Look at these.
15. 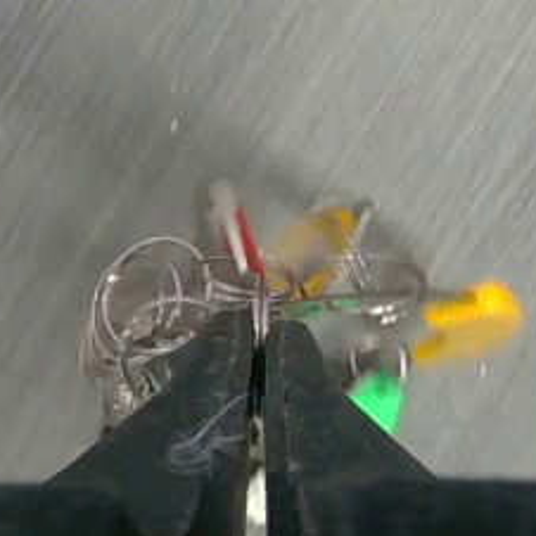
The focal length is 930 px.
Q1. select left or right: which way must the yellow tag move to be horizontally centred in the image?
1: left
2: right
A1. 1: left

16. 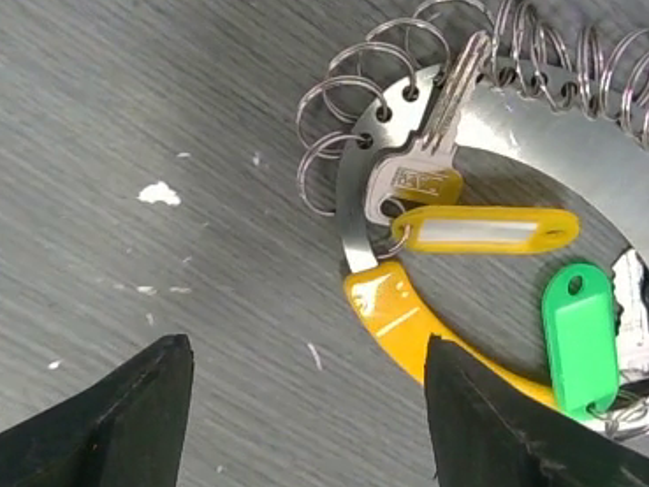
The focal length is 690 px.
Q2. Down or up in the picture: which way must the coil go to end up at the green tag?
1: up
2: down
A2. 2: down

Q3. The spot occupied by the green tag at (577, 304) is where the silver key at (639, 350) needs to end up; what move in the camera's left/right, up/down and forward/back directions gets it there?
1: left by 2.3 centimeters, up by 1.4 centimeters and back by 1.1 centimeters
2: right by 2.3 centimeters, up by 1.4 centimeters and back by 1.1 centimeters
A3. 1: left by 2.3 centimeters, up by 1.4 centimeters and back by 1.1 centimeters

